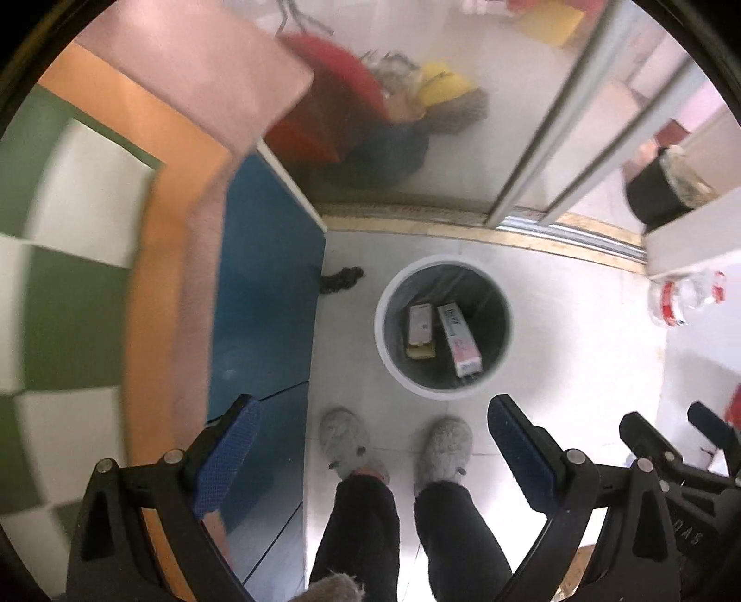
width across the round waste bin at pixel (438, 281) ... 9.8 in
